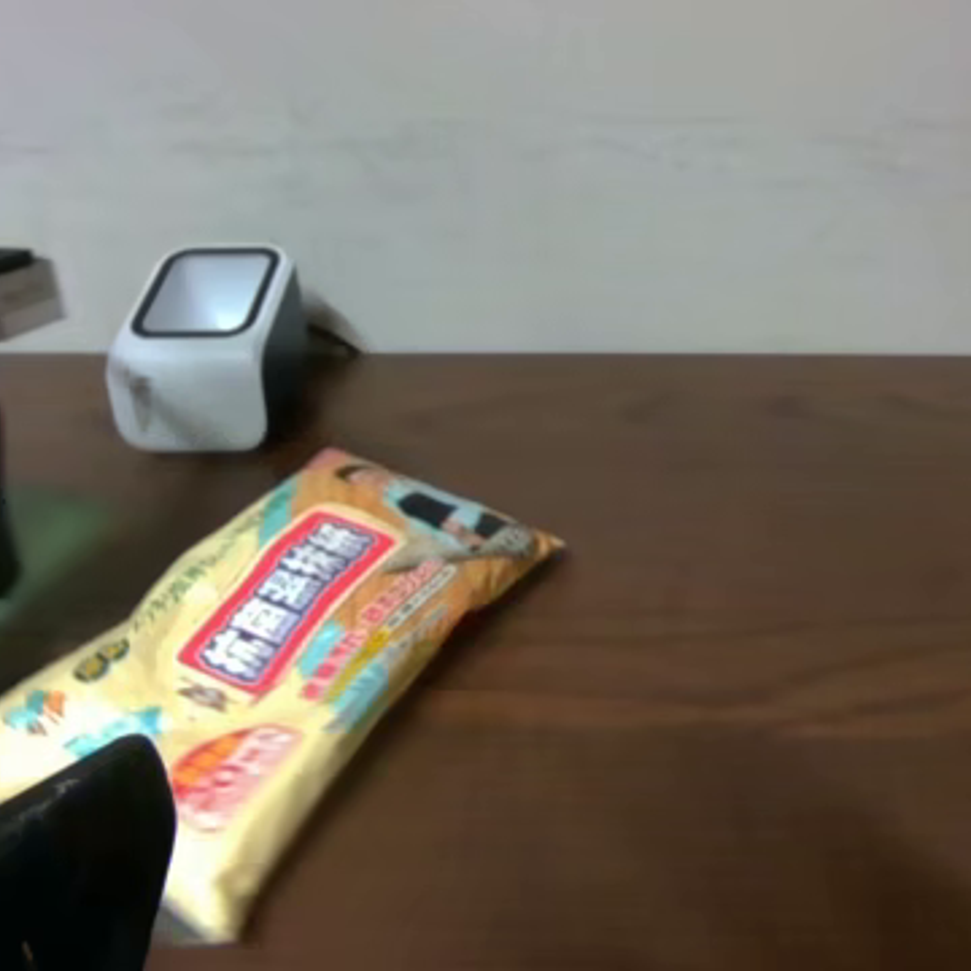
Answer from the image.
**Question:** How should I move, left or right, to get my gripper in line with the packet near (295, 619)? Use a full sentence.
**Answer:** In the photo, the packet near (295, 619) is found to the left of the gripper.

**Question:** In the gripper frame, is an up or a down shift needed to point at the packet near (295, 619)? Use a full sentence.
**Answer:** To aim directly at the packet near (295, 619), the end effector must shift, in its own frame, down.

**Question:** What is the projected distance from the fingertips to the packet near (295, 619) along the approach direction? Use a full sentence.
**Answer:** The remaining forward travel before the fingers are even with the packet near (295, 619) is 18.9 centimetres.

